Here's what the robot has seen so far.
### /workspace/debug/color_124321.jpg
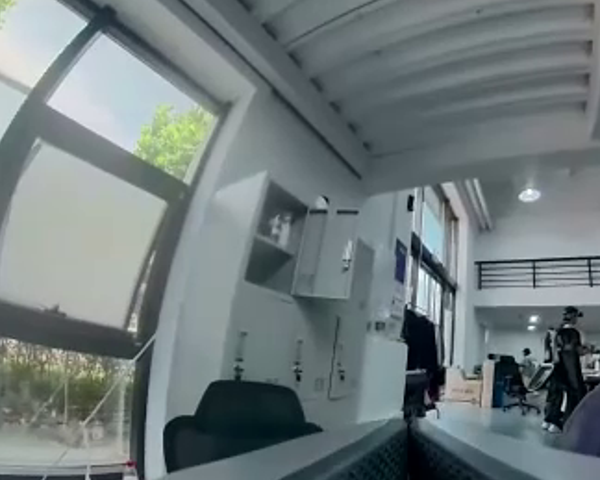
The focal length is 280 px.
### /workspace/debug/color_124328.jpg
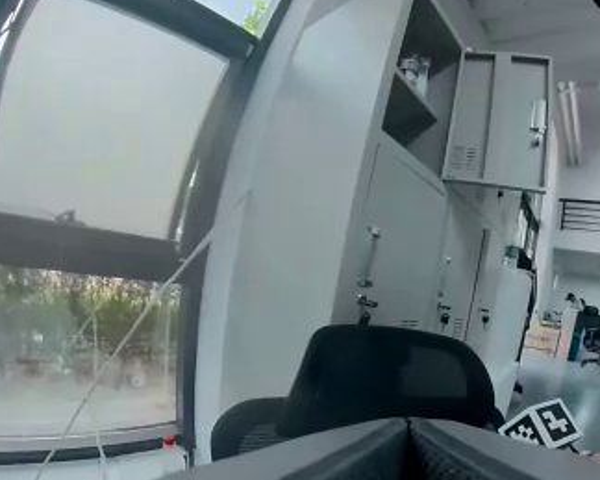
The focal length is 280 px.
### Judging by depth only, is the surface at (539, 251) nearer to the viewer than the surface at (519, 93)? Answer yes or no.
No.

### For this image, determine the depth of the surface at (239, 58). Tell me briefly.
1.11 metres or so.

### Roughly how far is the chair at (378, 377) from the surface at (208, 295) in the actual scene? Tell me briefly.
roughly 0.73 metres

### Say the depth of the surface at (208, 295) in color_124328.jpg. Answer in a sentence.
It's about 0.97 metres away.

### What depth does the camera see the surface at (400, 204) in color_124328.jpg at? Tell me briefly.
Around 0.55 metres.

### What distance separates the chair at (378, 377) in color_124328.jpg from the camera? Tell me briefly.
About 0.38 metres.

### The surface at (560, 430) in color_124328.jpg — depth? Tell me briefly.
Maybe 0.22 metres.

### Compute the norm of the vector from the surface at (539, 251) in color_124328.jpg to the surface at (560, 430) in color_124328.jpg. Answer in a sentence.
My estimate is 6.02 metres.

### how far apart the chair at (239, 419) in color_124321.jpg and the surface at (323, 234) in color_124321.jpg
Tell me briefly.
0.85 metres or so.

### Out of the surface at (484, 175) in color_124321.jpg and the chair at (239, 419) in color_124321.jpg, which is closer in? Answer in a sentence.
The chair at (239, 419) in color_124321.jpg is in front.

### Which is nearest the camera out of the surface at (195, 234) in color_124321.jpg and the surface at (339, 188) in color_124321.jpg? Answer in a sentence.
The closer one is the surface at (195, 234) in color_124321.jpg.

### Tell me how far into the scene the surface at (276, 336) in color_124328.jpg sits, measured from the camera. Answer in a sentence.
It's 0.58 metres away.

